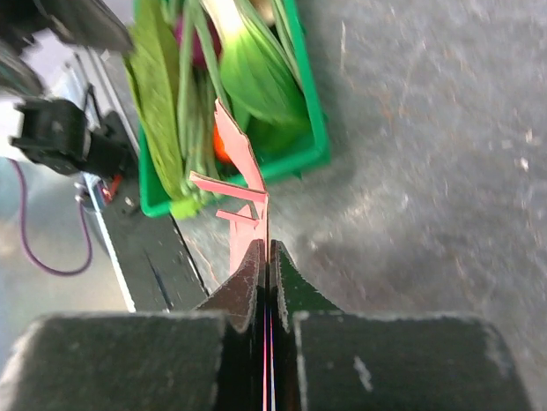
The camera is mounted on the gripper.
[INFO] dist the surface at (103, 165) to the surface at (248, 25): 0.289 metres.
[INFO] camera-to-surface at (107, 280) distance: 0.520 metres.
[INFO] the surface at (392, 191) camera distance: 0.351 metres.
[INFO] which farther the surface at (55, 381) or the surface at (248, 25): The surface at (248, 25).
[INFO] the surface at (107, 280) to the surface at (55, 381) dist: 0.552 metres.
[INFO] the surface at (406, 44) vs the surface at (103, 165) farther: The surface at (103, 165).
[INFO] range to the surface at (532, 108): 0.307 metres.
[INFO] measured distance the surface at (392, 191) to the surface at (406, 44): 0.165 metres.
